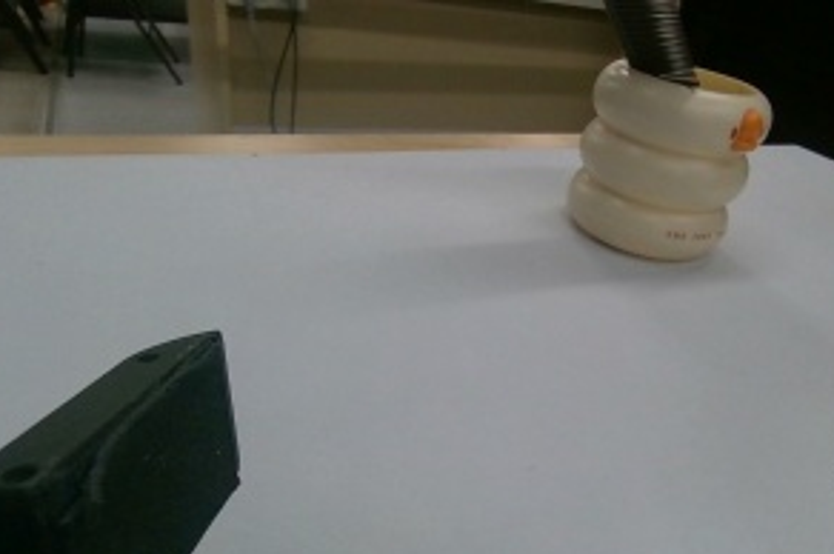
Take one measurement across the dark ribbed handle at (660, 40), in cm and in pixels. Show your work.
Physical size ≈ 3.0 cm
Endpoints: (626, 49), (684, 34)
Size in pixels = √((684 - 626)² + (49 - 34)²) = 60 px
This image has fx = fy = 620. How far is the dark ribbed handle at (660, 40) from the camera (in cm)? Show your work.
Distance = focal length × physical size / size in pixels = 620 × 3.0 / 60 = 31.0 cm
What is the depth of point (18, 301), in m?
0.254
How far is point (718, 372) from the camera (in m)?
0.294
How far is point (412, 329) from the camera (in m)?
0.283
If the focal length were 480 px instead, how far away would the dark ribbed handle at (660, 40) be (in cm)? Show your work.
Distance = focal length × physical size / size in pixels = 480 × 3.0 / 60 = 24.0 cm
